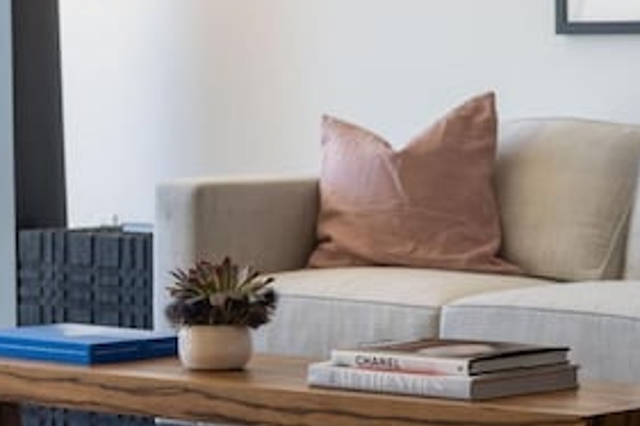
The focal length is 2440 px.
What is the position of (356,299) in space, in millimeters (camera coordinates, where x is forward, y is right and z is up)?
(4871, 73, -173)

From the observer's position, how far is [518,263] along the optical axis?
5.27m

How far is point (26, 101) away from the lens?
19.5ft

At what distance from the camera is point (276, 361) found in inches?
159

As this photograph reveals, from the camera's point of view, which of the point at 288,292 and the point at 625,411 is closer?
the point at 625,411

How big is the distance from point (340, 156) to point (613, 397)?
76.1 inches

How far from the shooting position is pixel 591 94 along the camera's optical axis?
218 inches

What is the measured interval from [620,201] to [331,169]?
2.11ft

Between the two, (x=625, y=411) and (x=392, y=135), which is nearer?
(x=625, y=411)

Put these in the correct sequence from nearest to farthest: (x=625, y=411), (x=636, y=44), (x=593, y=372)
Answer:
(x=625, y=411) < (x=593, y=372) < (x=636, y=44)

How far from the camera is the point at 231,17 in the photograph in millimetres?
6205

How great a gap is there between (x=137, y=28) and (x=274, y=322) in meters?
1.63

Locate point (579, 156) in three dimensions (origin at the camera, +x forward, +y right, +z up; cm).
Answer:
(522, 56, 12)

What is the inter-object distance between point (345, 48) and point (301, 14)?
17cm

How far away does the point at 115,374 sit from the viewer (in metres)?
3.90

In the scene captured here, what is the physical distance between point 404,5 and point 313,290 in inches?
44.3

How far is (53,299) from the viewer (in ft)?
18.8

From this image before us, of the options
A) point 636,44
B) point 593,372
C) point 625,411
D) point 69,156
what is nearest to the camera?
point 625,411

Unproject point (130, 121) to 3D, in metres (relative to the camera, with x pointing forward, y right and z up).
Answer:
(6.43, -0.50, 0.24)

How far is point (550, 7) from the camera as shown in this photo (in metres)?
5.59

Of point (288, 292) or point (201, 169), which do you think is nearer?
point (288, 292)

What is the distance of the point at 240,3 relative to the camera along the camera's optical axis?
6.18 meters

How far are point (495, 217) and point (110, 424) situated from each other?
103 cm
